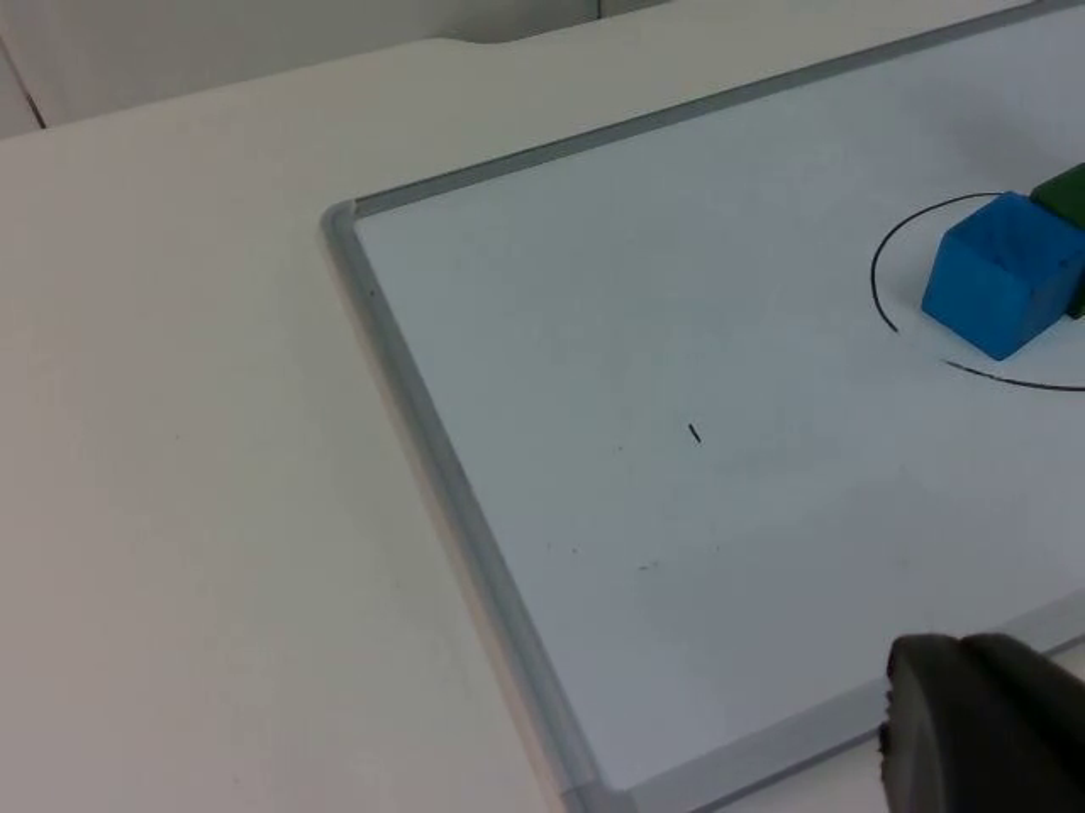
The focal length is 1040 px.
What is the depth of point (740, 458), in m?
0.480
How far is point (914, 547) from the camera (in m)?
0.444
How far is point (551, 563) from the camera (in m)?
0.449
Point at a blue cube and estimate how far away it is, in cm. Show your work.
Position in the image: (1004, 276)
Edges: (965, 339), (1044, 209)
Apparent size = √((1044 - 965)² + (339 - 209)²) = 152 px
True size ≈ 7.0 cm
Depth = focal length × true size / apparent size = 1040 × 7.0 / 152 = 47.9 cm
